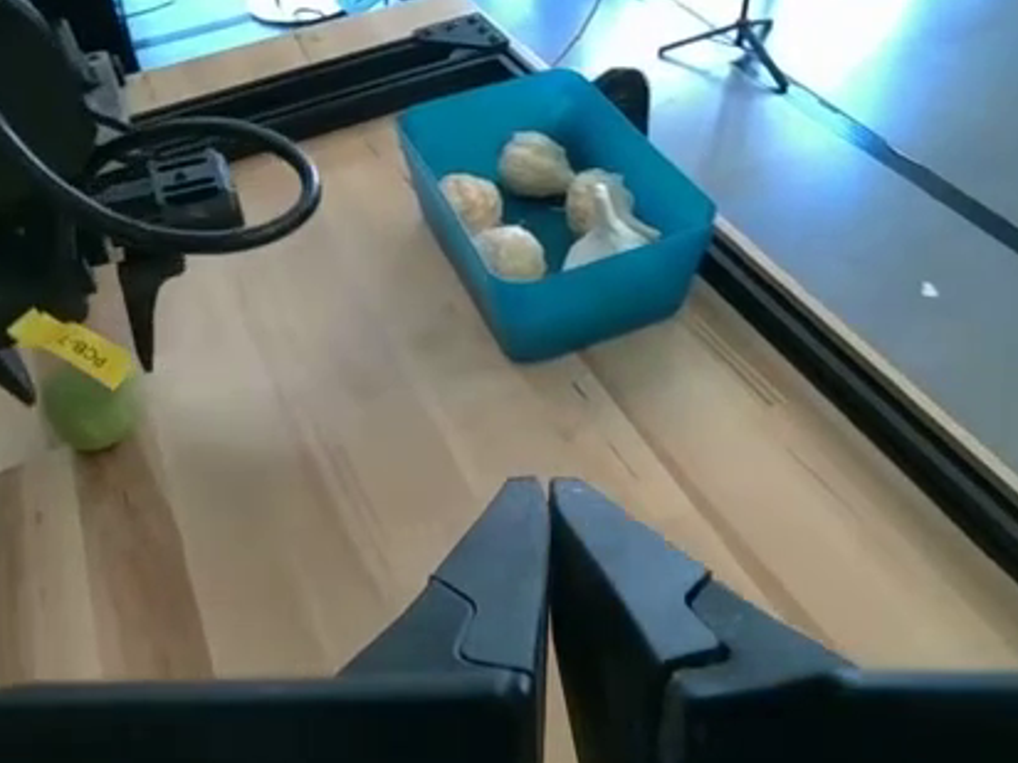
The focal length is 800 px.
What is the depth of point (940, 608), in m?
0.330
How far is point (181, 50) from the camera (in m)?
2.525
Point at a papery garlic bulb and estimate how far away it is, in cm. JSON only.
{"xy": [534, 166], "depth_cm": 50.9}
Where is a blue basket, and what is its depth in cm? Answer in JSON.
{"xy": [574, 309], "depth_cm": 40.9}
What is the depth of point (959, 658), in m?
0.316
